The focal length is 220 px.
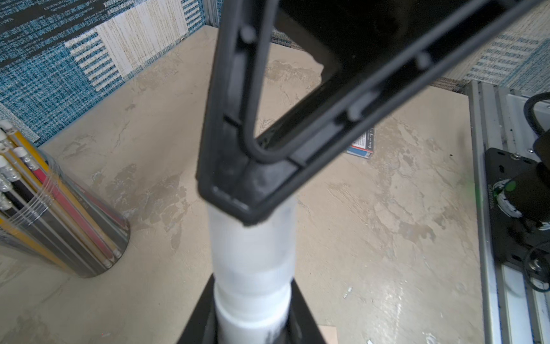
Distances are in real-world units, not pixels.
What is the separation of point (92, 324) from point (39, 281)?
9.7cm

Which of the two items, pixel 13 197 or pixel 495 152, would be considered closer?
pixel 13 197

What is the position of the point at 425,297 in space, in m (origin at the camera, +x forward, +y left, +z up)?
(0.289, -0.179, -0.141)

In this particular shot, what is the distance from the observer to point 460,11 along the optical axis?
0.042m

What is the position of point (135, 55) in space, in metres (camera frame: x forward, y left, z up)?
(0.497, 0.353, 0.274)

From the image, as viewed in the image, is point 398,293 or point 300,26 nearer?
point 300,26

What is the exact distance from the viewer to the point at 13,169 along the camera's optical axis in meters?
0.141

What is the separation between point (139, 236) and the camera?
29.2 centimetres

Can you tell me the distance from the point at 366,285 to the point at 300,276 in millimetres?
81

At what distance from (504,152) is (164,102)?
2.100 ft

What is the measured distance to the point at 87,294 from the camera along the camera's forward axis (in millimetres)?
250

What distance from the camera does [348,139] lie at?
47mm

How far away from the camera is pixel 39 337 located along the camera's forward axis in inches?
8.87

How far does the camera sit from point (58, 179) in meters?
0.181

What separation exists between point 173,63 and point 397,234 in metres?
0.582

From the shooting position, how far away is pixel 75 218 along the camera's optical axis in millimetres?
202

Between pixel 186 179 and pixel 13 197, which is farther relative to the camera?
pixel 186 179

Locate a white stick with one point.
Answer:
(250, 252)
